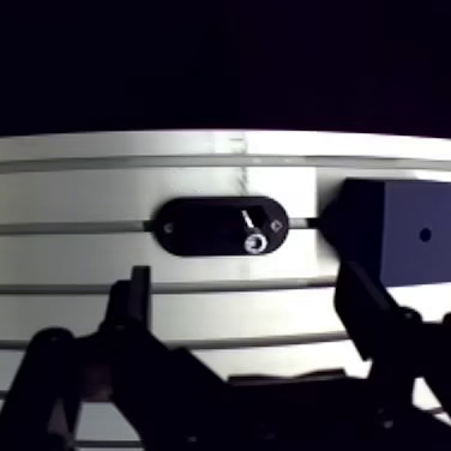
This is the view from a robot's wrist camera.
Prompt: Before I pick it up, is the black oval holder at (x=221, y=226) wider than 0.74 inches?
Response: Yes

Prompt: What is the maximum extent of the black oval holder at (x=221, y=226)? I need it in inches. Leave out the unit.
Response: 4.2

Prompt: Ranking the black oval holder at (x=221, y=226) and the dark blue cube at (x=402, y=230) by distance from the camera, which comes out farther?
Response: black oval holder

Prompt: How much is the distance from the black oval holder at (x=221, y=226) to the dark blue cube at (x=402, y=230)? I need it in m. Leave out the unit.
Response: 0.135

